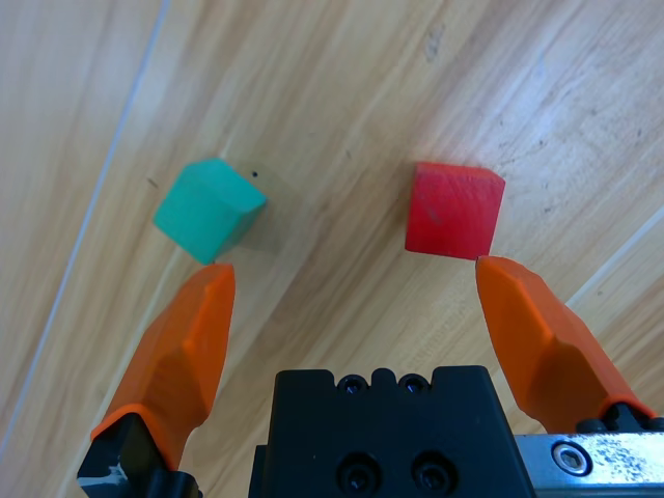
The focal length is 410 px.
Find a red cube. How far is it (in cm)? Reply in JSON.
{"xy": [453, 211], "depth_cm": 19.1}
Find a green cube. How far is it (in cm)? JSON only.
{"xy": [209, 208], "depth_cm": 21.5}
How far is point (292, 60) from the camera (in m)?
0.222
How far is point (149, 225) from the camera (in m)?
0.272
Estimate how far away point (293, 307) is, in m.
0.271
